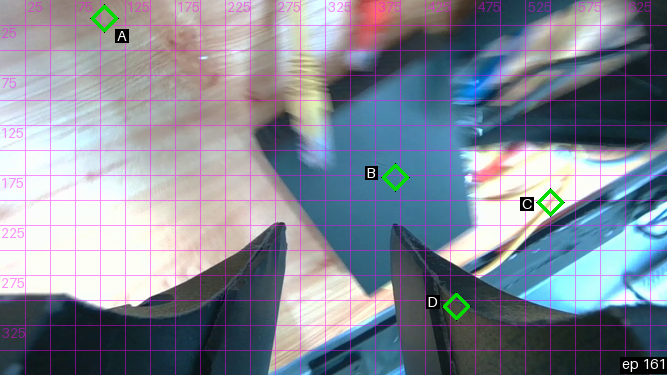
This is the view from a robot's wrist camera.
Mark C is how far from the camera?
37.5 cm
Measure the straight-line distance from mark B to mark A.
15.3 cm
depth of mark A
12.9 cm
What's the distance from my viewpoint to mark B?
20.8 cm
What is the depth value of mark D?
7.0 cm
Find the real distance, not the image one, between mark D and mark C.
36.8 cm
